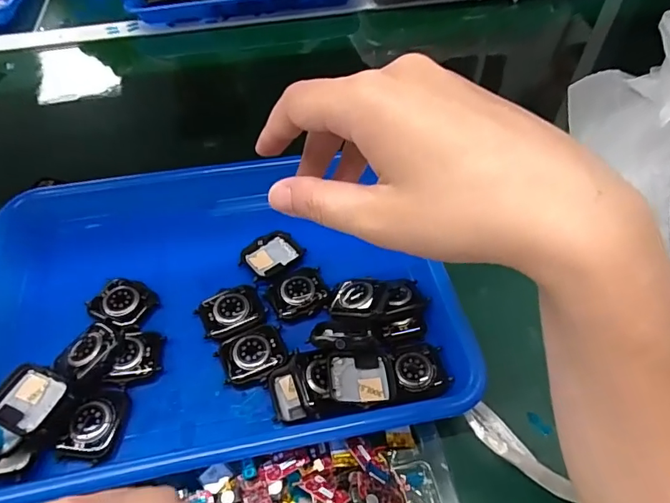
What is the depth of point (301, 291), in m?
0.35
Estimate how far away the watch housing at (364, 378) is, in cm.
30.3
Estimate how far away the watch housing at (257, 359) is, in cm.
32.0
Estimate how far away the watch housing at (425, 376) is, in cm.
31.2
